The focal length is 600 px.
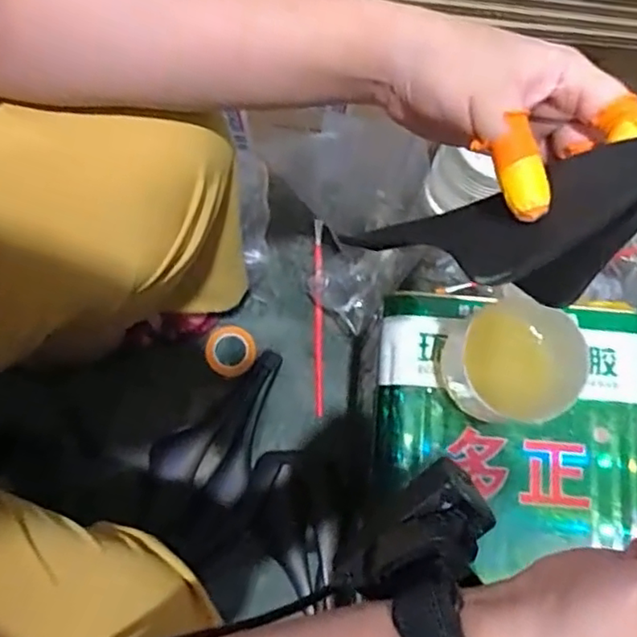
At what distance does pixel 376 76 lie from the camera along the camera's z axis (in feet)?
1.004

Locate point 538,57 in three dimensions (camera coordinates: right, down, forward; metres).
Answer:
(0.107, -0.127, 0.289)

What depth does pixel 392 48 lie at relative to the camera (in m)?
0.295

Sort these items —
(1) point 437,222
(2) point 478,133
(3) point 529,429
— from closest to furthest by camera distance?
1. (2) point 478,133
2. (1) point 437,222
3. (3) point 529,429

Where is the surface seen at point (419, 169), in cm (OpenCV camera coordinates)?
(10.3, -15.2, 60.8)

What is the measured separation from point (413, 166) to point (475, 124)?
1.101ft

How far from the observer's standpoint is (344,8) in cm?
30.1

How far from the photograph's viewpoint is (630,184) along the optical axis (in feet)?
0.810

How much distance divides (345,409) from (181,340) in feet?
0.714

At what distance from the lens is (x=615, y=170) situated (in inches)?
9.99

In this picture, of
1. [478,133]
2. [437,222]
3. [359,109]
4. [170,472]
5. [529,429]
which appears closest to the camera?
[478,133]

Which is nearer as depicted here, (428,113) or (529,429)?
(428,113)

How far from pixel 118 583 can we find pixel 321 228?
52.5cm

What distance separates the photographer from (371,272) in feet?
2.228

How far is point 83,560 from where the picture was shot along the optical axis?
36.2 cm

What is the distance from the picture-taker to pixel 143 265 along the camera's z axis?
38.3 cm

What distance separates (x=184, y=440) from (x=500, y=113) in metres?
0.557

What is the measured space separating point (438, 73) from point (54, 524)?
1.182 ft

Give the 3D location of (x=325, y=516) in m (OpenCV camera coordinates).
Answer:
(0.008, 0.226, 0.679)

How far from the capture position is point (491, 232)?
311 millimetres

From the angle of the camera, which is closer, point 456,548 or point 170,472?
point 456,548

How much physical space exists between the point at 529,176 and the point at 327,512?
0.501 metres

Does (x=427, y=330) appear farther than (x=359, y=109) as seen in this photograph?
No
